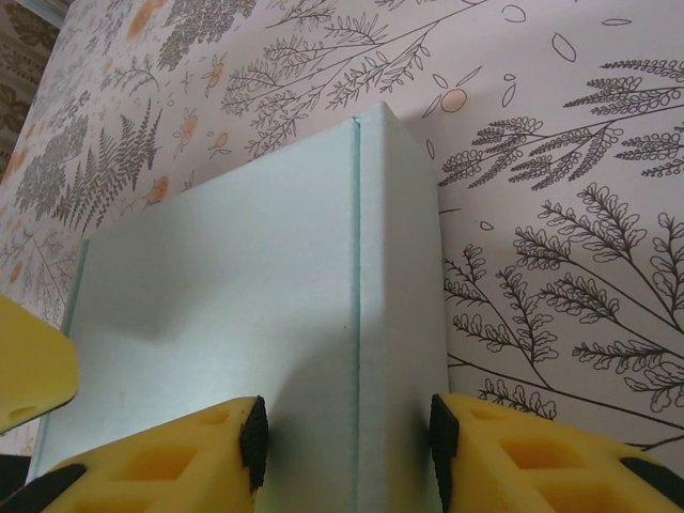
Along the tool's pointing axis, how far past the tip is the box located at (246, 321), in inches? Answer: Approximately 0.9 inches.
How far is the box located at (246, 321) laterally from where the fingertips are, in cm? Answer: 2.7 centimeters to the left.
